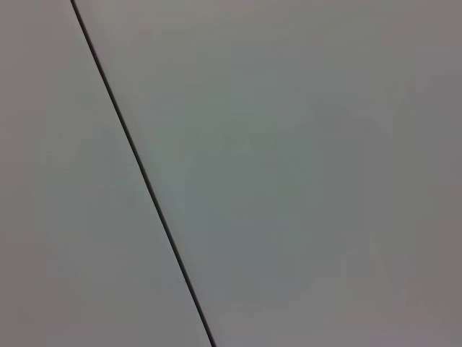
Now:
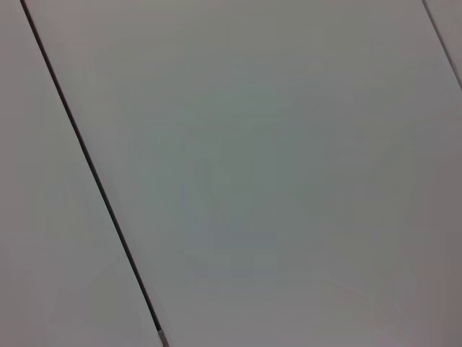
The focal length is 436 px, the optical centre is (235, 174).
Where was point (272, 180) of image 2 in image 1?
[329, 205]
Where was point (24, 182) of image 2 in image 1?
[90, 209]
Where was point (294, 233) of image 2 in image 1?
[353, 260]
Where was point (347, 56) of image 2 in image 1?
[403, 78]
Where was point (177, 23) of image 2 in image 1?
[234, 52]
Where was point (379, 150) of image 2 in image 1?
[439, 174]
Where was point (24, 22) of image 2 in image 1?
[89, 55]
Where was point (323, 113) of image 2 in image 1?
[380, 137]
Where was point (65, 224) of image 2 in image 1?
[127, 250]
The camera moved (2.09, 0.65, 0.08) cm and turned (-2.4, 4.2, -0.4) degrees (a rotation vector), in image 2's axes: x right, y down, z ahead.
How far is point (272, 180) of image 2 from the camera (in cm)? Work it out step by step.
In image 1: (329, 205)
Lens distortion: small
Without the rotation = (329, 205) rotated by (2.4, -4.2, 0.4) degrees = (296, 187)
Disparity in x = 296 - 272 = 24 px
Pixels from centre = 296 - 235 = 61 px
Depth = (focal length · move right - pixels from centre · move ahead) / disparity = (436 · 2.09 - 61 · 0.08) / 24 = (911.24 - 4.88) / 24 = 906.36 / 24 = 37.8 cm
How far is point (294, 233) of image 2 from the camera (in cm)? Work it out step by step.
In image 1: (353, 260)
Lens distortion: small
Without the rotation = (353, 260) rotated by (2.4, -4.2, 0.4) degrees = (318, 241)
Disparity in x = 318 - 294 = 24 px
Pixels from centre = 318 - 235 = 83 px
Depth = (focal length · move right - pixels from centre · move ahead) / disparity = (436 · 2.09 - 83 · 0.08) / 24 = (911.24 - 6.64) / 24 = 904.6 / 24 = 37.7 cm
